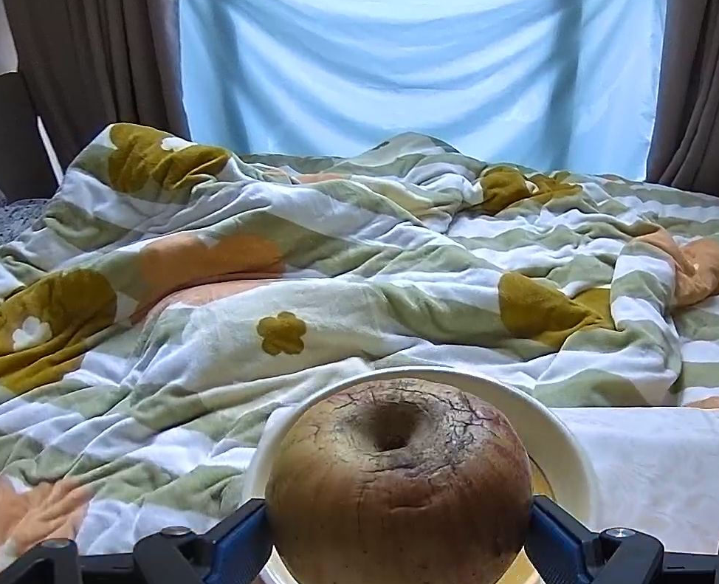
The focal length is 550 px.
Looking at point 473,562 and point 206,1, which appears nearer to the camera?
point 473,562

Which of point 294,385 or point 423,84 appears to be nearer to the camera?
point 294,385

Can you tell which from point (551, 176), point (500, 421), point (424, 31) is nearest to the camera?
point (500, 421)

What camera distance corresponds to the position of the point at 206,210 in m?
0.893

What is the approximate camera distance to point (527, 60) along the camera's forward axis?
4.344 ft

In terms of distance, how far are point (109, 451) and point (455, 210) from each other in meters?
0.750

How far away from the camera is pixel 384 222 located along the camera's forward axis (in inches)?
36.28

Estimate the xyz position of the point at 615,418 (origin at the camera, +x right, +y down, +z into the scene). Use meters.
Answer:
(0.185, 0.088, 0.360)

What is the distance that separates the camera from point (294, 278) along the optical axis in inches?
33.47

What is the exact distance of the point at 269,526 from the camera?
123mm

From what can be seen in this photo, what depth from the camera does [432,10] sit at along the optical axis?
4.220ft

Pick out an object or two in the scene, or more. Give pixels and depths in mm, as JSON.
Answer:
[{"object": "cream bowl", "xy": [576, 457], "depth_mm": 285}, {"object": "large wrinkled brown apple", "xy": [396, 505], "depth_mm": 108}]

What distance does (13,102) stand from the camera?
1213mm

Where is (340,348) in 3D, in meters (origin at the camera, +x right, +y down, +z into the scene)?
(-0.024, 0.073, 0.706)

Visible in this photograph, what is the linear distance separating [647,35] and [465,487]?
60.59 inches

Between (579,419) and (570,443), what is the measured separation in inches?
2.97

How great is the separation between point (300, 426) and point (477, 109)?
141.8cm

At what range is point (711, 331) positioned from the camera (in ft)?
2.401
